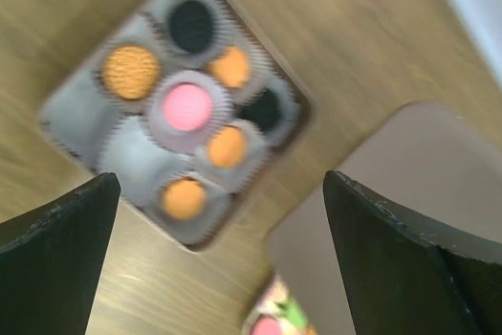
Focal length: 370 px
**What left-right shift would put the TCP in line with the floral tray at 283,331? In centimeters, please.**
7 cm to the right

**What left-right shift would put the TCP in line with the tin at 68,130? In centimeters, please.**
13 cm to the left

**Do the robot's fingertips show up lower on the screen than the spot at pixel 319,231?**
no

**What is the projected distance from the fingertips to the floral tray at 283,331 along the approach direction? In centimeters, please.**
2 cm

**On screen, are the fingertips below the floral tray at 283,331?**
no

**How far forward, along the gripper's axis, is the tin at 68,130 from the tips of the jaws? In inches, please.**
5 in

